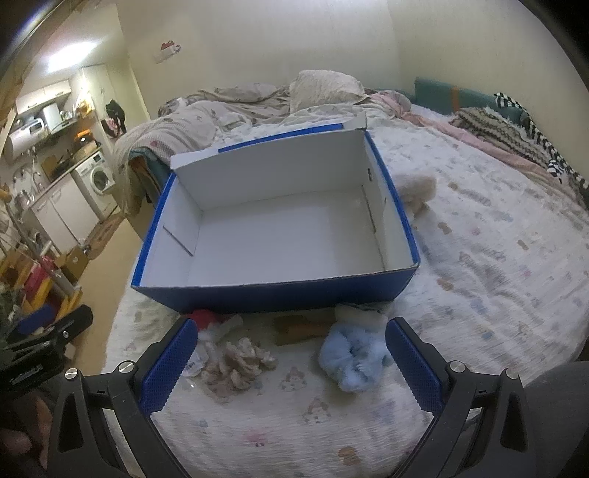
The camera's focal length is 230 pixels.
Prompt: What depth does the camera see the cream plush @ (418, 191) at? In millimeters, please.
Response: Approx. 333 mm

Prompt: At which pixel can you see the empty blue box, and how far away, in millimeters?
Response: (280, 294), 230 mm

